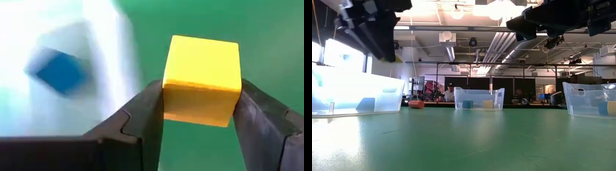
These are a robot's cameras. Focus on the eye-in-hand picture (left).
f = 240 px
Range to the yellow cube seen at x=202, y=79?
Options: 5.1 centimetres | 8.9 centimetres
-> 8.9 centimetres
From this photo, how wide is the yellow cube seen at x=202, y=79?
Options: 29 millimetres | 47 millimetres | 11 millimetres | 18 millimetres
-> 29 millimetres
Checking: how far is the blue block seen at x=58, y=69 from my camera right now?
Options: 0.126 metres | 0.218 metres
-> 0.218 metres
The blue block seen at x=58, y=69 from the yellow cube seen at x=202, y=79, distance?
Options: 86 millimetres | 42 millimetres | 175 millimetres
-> 175 millimetres
